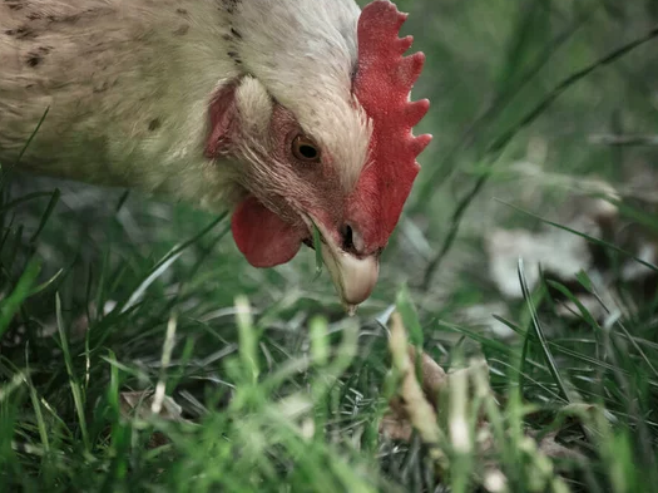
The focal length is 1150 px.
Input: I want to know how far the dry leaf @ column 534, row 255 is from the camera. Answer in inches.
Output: 19.3
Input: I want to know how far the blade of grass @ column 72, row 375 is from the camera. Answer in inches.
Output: 12.6
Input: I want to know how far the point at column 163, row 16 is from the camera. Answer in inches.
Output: 13.7
